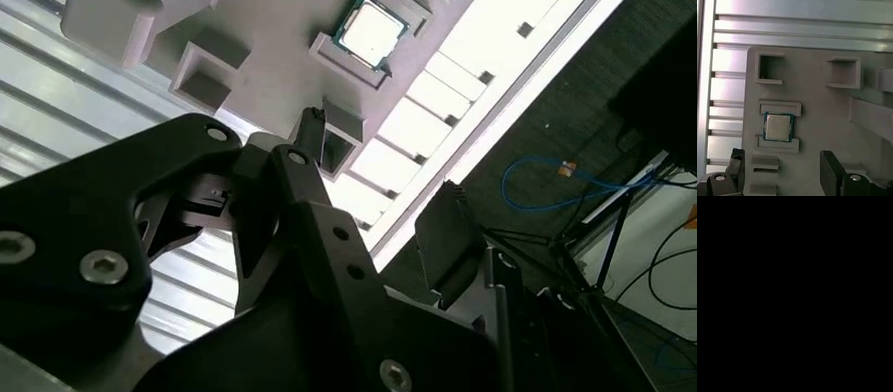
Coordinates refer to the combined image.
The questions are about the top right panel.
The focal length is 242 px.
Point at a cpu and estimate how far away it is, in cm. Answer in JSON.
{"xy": [778, 126], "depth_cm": 31.1}
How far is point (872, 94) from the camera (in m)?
0.328
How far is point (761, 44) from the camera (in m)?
0.337
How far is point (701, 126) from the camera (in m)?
0.332
